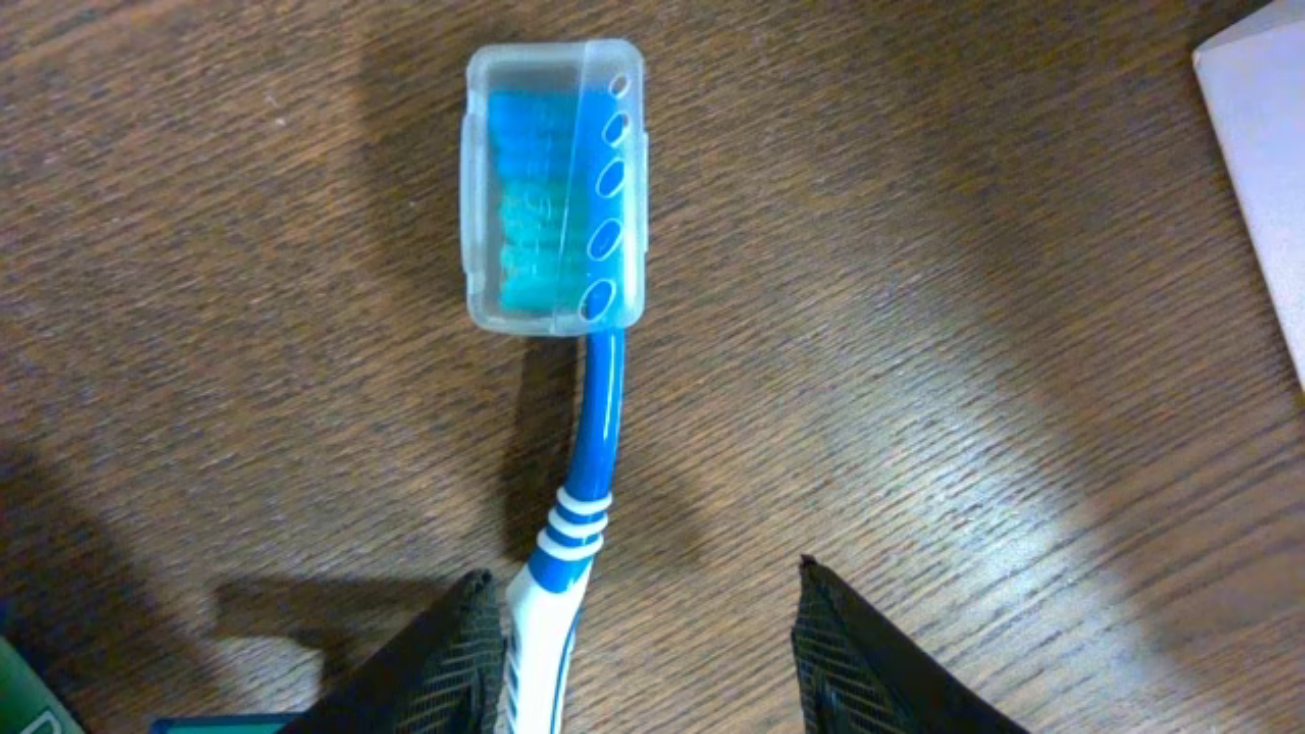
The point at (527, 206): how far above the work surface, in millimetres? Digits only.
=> 16
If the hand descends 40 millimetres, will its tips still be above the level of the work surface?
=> nope
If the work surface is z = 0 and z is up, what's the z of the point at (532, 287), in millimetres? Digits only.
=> 16
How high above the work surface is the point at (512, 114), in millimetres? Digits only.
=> 17
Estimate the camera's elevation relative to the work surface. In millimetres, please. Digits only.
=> 104
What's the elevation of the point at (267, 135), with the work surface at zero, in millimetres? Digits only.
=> 0
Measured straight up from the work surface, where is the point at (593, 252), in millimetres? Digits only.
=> 18
